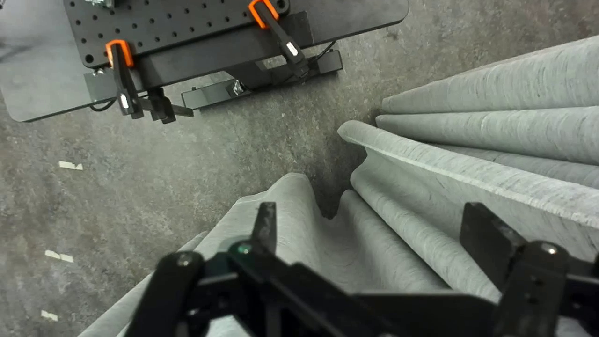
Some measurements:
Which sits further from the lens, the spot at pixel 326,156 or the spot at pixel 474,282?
The spot at pixel 326,156.

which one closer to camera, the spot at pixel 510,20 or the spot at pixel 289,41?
The spot at pixel 289,41.

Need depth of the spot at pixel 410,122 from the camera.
90.4 cm.

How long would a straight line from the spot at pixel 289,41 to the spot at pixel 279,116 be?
94.4 cm.

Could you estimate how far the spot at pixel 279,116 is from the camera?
138.4 cm.

